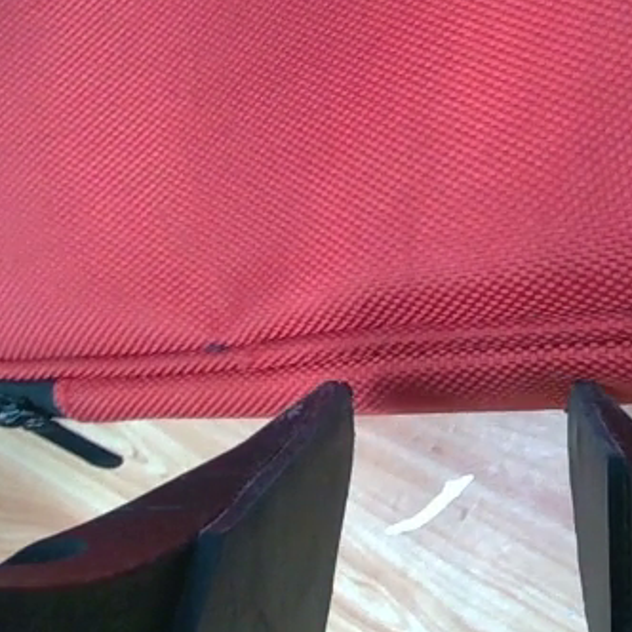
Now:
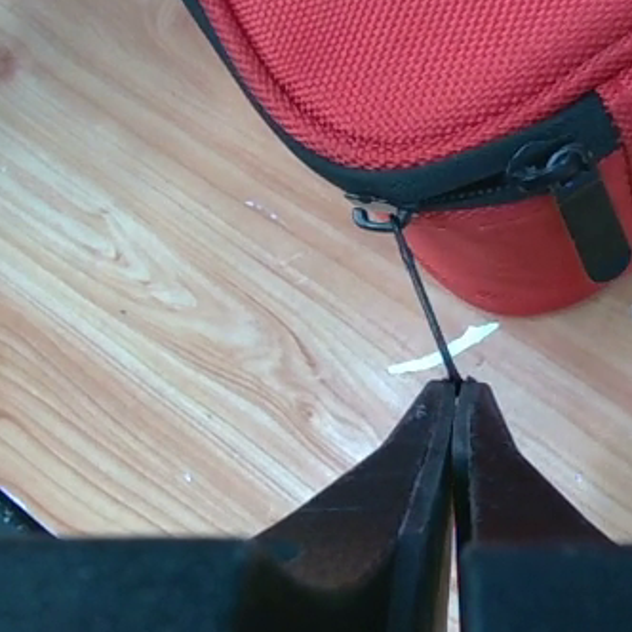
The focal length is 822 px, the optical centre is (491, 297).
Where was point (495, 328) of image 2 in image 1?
[470, 480]
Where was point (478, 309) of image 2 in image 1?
[445, 465]
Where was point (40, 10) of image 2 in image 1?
hidden
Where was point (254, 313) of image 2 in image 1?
hidden
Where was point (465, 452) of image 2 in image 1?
on the gripper
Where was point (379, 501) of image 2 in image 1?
on the gripper
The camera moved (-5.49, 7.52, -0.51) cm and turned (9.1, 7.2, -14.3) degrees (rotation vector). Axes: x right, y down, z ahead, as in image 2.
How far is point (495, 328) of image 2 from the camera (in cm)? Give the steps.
In image 1: (470, 480)
Lens distortion: small
With the camera's turn undone = (470, 480) rotated by (-9.1, -7.2, 14.3) degrees = (298, 601)
Parallax in y = 601 - 328 = 273 px
Pixels from centre = 601 - 297 = 304 px
Depth = (focal length * move down - pixels from centre * move ahead) / parallax = (822 * 7.52 - 304 * (-0.51)) / 273 = (6181.44 - (-155.04)) / 273 = 6336.48 / 273 = 23.2 cm
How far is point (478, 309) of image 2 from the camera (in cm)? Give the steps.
In image 1: (445, 465)
Lens distortion: small
With the camera's turn undone = (445, 465) rotated by (-9.1, -7.2, 14.3) degrees = (276, 579)
Parallax in y = 579 - 309 = 270 px
Pixels from centre = 579 - 297 = 282 px
Depth = (focal length * move down - pixels from centre * move ahead) / parallax = (822 * 7.52 - 282 * (-0.51)) / 270 = (6181.44 - (-143.82)) / 270 = 6325.26 / 270 = 23.4 cm
